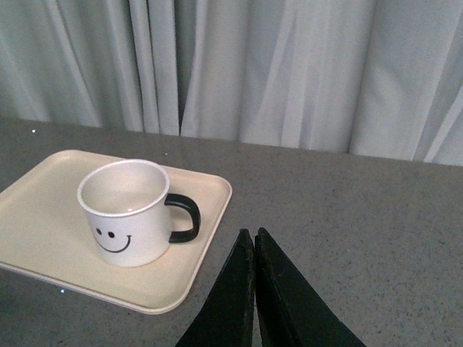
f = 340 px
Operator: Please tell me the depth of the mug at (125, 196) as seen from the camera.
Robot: 39 centimetres.
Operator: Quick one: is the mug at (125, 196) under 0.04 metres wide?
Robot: No.
